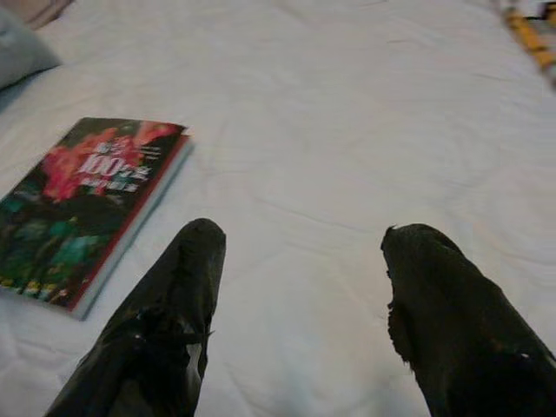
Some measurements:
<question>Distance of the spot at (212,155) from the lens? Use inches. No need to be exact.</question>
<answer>The spot at (212,155) is at a depth of 14 in.</answer>
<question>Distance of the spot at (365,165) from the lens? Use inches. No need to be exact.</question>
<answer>The spot at (365,165) is at a depth of 13 in.</answer>
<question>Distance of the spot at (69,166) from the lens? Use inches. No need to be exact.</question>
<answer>The spot at (69,166) is at a depth of 14 in.</answer>
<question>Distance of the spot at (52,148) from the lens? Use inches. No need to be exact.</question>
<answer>The spot at (52,148) is at a depth of 15 in.</answer>
